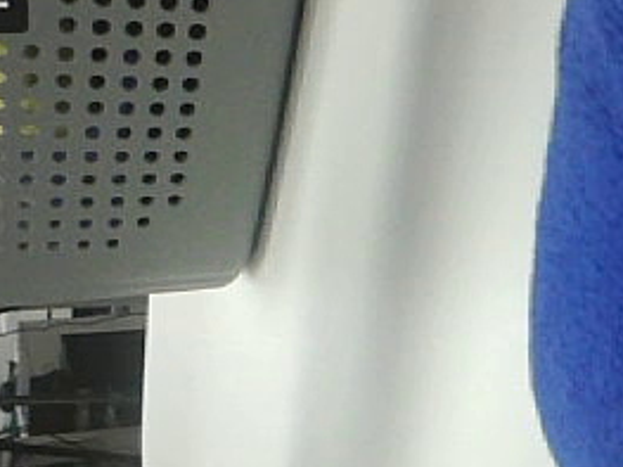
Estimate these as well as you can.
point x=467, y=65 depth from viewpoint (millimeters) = 261
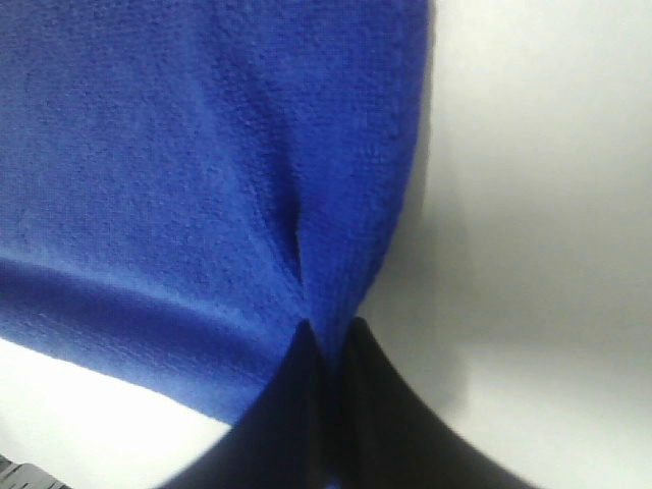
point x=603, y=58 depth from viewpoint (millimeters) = 76
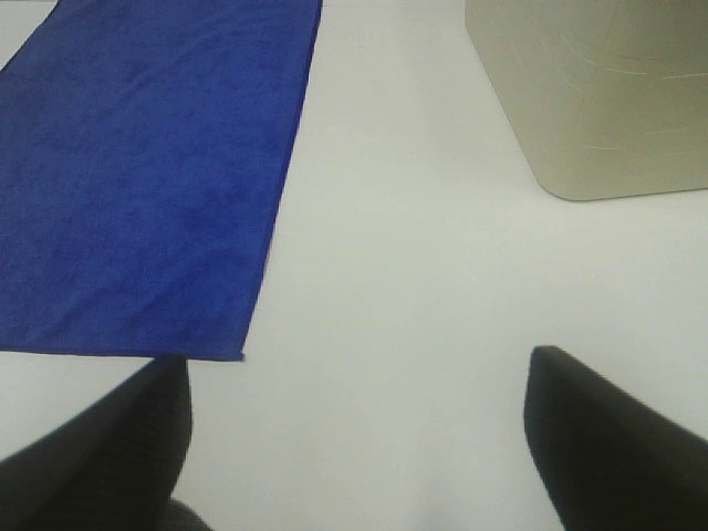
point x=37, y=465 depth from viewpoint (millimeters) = 76
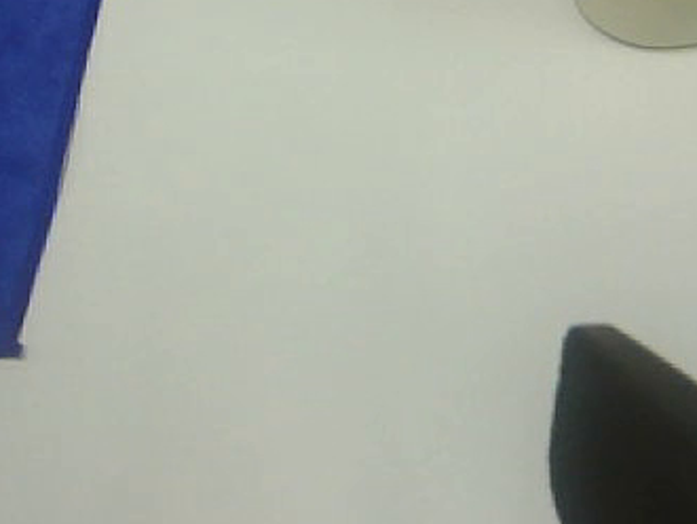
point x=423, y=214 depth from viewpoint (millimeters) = 392
